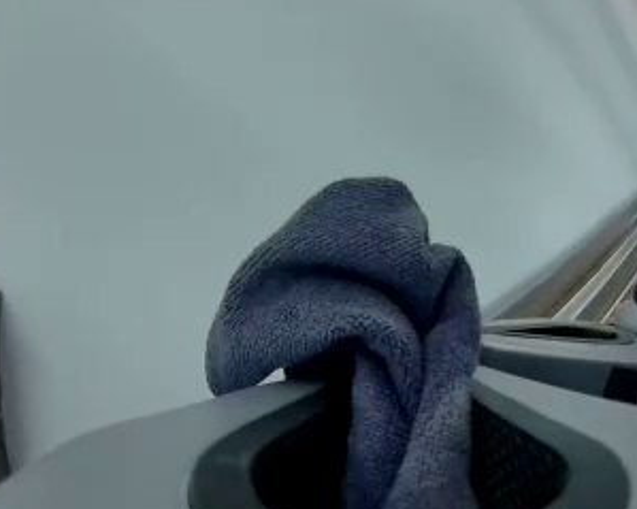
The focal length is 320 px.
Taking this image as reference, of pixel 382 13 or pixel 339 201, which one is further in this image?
pixel 382 13

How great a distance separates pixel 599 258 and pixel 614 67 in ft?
2.286

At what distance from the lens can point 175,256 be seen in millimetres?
349

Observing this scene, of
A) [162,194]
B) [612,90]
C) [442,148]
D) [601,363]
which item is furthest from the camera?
[612,90]

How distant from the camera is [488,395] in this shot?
0.077 m

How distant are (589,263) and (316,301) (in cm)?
84.6

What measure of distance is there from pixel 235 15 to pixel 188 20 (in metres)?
0.051

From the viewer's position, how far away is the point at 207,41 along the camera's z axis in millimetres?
306

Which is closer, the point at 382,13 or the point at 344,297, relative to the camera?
the point at 344,297

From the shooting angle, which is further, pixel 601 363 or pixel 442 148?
pixel 442 148

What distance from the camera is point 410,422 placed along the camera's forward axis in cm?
8.8

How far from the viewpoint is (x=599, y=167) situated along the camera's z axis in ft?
2.247

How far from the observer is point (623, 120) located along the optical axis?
72.1cm

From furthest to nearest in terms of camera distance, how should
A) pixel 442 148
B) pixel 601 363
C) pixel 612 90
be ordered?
pixel 612 90, pixel 442 148, pixel 601 363

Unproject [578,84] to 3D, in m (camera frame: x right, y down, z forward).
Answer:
(0.651, -0.443, 0.576)

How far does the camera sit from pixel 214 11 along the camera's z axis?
0.980ft

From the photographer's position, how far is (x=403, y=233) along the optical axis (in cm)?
9.6

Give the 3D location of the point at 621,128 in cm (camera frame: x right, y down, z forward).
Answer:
(101.5, -42.3, 72.6)

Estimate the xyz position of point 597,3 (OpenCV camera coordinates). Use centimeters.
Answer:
(82.1, -79.4, 56.4)

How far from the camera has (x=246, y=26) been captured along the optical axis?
12.39 inches

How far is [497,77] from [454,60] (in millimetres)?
115

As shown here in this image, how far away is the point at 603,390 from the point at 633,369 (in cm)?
1.5

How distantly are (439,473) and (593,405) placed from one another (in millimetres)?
46
